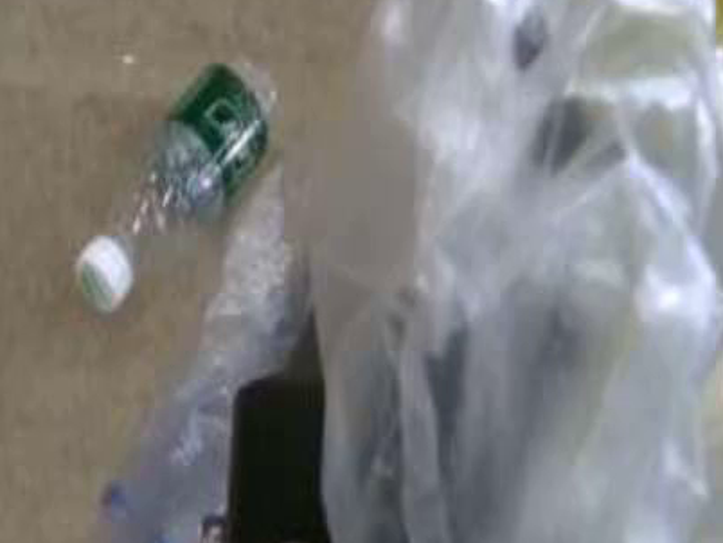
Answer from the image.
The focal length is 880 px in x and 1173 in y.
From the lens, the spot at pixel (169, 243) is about 556 mm away.
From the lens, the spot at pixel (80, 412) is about 492 mm away.
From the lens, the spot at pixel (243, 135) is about 579 mm away.
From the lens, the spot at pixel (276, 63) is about 639 mm away.
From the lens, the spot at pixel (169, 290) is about 546 mm away.
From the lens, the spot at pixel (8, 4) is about 562 mm away.
